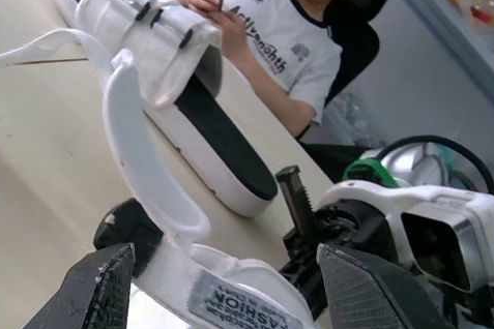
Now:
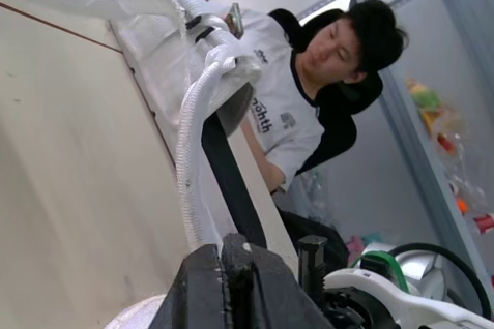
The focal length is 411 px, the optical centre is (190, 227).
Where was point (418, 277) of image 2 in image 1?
[409, 169]
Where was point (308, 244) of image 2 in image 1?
[282, 175]
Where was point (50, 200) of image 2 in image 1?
[55, 202]
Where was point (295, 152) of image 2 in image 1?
[317, 81]
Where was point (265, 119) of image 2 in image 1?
[277, 58]
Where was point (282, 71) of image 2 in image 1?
[281, 4]
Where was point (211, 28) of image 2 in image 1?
[161, 10]
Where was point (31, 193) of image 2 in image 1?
[38, 202]
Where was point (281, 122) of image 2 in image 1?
[294, 56]
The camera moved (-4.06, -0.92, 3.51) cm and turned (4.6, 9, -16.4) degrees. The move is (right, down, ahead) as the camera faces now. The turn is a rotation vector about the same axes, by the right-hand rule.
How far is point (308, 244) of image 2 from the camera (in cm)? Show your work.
In image 1: (282, 175)
Lens distortion: small
Corrected for the turn = (282, 175) rotated by (-4.6, -9, 16.4) degrees = (222, 227)
Shift in x = 222 - 308 = -86 px
Pixels from centre = 222 - 190 = 32 px
Depth = (focal length × move right - pixels from centre × move ahead) / shift = (411 × (-4.06) - 32 × 3.51) / (-86) = (-1668.66 - 112.32) / (-86) = -1780.98 / (-86) = 20.7 cm
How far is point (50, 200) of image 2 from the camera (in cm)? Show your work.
In image 1: (55, 202)
Lens distortion: small
Corrected for the turn = (55, 202) rotated by (-4.6, -9, 16.4) degrees = (-10, 185)
Shift in x = -10 - 50 = -60 px
Pixels from centre = -10 - 190 = -200 px
Depth = (focal length × move right - pixels from centre × move ahead) / shift = (411 × (-4.06) - (-200) × 3.51) / (-60) = (-1668.66 - (-702)) / (-60) = -966.66 / (-60) = 16.1 cm
